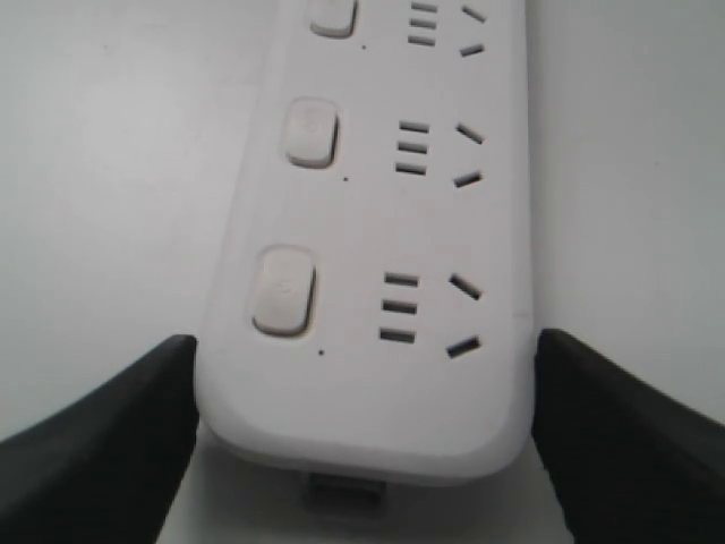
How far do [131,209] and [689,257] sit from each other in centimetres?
16.1

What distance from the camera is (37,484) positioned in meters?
0.064

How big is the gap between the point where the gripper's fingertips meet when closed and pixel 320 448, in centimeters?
1.9

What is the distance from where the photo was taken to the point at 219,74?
178mm

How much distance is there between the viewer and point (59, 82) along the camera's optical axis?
0.171 metres

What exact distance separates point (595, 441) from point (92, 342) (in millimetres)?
115

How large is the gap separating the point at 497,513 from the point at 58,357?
112 mm

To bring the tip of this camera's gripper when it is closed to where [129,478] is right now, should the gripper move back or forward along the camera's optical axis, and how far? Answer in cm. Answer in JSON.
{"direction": "back", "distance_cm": 3.1}

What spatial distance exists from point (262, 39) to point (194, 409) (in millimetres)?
123

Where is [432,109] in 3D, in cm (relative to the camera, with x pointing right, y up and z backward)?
(1.8, 3.5, -14.4)

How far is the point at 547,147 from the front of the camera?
0.178 m

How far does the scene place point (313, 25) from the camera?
5.98 inches

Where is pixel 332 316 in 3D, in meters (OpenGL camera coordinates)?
(-0.006, -0.014, -0.114)

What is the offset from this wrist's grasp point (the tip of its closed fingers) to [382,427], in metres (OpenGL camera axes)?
(0.002, -0.002, 0.014)

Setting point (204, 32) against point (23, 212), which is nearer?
point (23, 212)

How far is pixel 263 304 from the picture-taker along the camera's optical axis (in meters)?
0.114

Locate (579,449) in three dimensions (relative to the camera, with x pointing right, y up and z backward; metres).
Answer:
(0.039, -0.036, -0.100)

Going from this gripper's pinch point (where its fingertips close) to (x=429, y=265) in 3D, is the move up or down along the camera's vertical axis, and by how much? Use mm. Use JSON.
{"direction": "up", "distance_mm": 28}

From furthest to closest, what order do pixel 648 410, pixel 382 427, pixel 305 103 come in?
pixel 305 103 > pixel 382 427 > pixel 648 410

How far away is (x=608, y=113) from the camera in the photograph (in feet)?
0.611

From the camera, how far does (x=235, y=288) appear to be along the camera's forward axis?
0.378 ft

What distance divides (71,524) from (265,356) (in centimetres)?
4.4

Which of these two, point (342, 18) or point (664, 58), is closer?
point (342, 18)

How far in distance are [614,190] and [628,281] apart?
30mm

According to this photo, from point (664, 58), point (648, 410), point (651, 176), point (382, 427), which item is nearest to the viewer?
point (648, 410)

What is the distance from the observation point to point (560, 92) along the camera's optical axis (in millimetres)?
188

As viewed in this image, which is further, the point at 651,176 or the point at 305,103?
the point at 651,176
